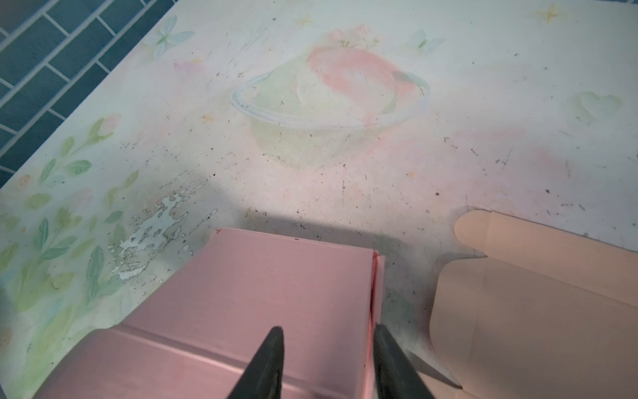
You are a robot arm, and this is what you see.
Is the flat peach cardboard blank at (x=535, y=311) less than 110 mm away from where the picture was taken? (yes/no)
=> no
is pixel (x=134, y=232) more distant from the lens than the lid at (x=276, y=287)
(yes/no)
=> yes
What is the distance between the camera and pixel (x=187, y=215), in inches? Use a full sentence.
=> Pixel (x=187, y=215) appears at a camera distance of 11.1 in.
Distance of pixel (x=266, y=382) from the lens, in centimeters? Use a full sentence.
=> From the viewpoint of this photo, pixel (x=266, y=382) is 6.8 cm away.
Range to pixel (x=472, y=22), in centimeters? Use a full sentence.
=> Looking through the camera, pixel (x=472, y=22) is about 30.3 cm away.
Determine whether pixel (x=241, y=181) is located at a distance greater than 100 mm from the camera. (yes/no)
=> yes
